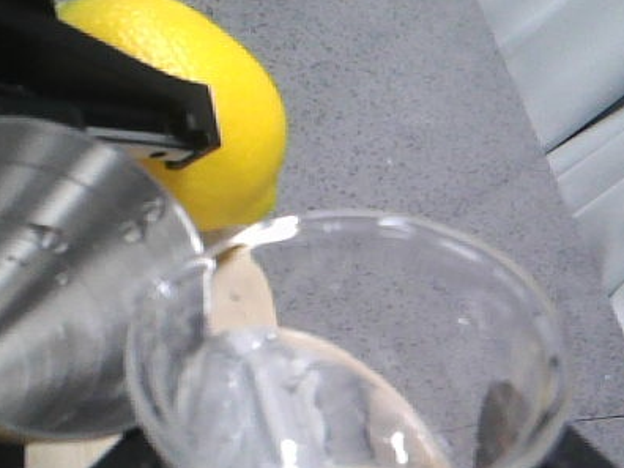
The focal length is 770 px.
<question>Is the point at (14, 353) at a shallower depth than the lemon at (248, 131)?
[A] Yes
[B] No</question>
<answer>[A] Yes</answer>
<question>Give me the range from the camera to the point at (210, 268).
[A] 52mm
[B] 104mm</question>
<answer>[B] 104mm</answer>
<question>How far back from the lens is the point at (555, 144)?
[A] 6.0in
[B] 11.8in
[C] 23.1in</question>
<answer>[C] 23.1in</answer>
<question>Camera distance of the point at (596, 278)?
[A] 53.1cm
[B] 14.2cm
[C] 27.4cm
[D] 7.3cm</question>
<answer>[A] 53.1cm</answer>
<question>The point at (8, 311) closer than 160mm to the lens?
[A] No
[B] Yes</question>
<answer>[B] Yes</answer>
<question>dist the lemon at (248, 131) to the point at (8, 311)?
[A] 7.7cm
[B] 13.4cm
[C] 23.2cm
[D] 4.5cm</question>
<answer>[B] 13.4cm</answer>
